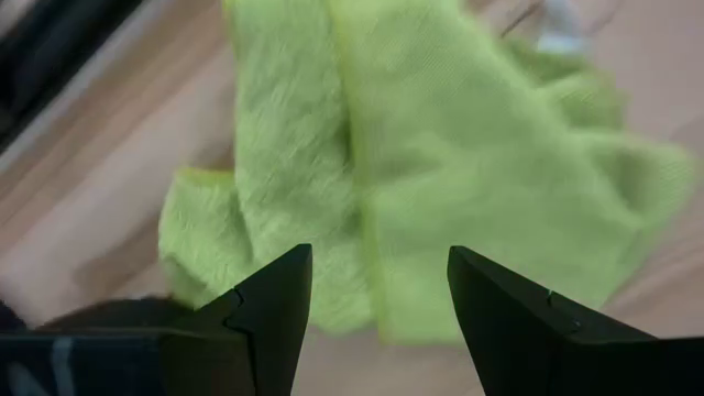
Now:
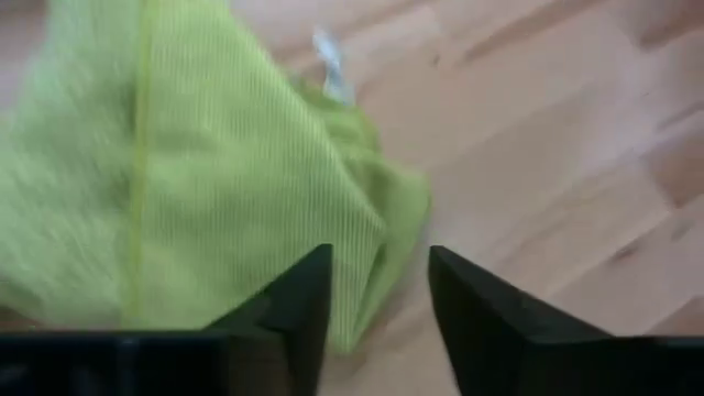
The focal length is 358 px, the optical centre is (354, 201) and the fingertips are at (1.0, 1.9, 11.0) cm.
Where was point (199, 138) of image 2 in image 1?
[421, 156]
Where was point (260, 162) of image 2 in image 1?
[487, 170]
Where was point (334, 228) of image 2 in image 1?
[575, 229]
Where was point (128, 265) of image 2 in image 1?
[375, 287]
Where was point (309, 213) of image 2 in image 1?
[546, 218]
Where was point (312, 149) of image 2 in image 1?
[544, 146]
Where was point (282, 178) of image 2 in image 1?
[513, 185]
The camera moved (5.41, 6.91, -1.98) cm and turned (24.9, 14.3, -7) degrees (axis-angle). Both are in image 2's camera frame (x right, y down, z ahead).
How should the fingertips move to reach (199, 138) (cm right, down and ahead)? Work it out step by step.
In image 1: (421, 156)
Lens distortion: small
Without the rotation = (421, 156) rotated by (-24.9, -14.3, 7) degrees = (326, 319)
Disparity in y = 319 - 138 = 181 px
Pixels from centre = 319 - 201 = 118 px
Depth = (focal length * move down - pixels from centre * move ahead) / disparity = (358 * 6.91 - 118 * (-1.98)) / 181 = (2473.78 - (-233.64)) / 181 = 2707.42 / 181 = 15.0 cm
Right of the camera = (x - centre x) * depth / focal length = (199 - 354) * 15.0 / 358 = -6.5 cm
Down from the camera = (y - centre y) * depth / focal length = (138 - 201) * 15.0 / 358 = -2.6 cm
From the fingertips = (right, down, depth) - fingertips = (-6.5, -2.6, 15.0) - (1.0, 1.9, 11.0) = (-7.5, -4.5, 4.0) cm
If I closed now, would that point be between the fingertips? no
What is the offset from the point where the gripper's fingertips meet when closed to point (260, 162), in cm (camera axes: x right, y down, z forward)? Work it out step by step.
In image 1: (487, 170)
Lens distortion: small
Without the rotation = (487, 170) rotated by (-24.9, -14.3, 7) degrees = (389, 340)
Disparity in y = 340 - 162 = 178 px
Pixels from centre = 340 - 201 = 139 px
Depth = (focal length * move down - pixels from centre * move ahead) / disparity = (358 * 6.91 - 139 * (-1.98)) / 178 = (2473.78 - (-275.22)) / 178 = 2749 / 178 = 15.4 cm
Right of the camera = (x - centre x) * depth / focal length = (260 - 354) * 15.4 / 358 = -4.0 cm
Down from the camera = (y - centre y) * depth / focal length = (162 - 201) * 15.4 / 358 = -1.7 cm
From the fingertips = (right, down, depth) - fingertips = (-4.0, -1.7, 15.4) - (1.0, 1.9, 11.0) = (-5.0, -3.6, 4.4) cm
If I closed now, would that point be between the fingertips? no
